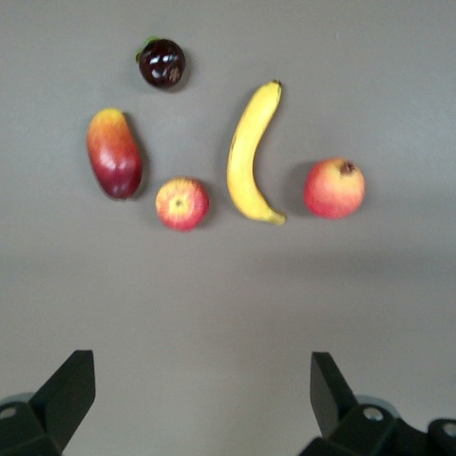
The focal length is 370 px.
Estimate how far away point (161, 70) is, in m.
0.464
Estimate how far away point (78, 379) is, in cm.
13.5
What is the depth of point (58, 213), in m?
0.554
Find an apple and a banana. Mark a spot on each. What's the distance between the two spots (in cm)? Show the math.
Apple: at (181, 203), depth: about 47.8 cm
Banana: at (251, 157), depth: about 49.1 cm
Offset in the image plane: about 11.0 cm
Depth offset = 49.1 - 47.8 = 1.3 cm
Total distance = sqrt(offset in the image plane^2 + depth offset^2) = sqrt(11.0^2 + 1.3^2) = 11.1 cm
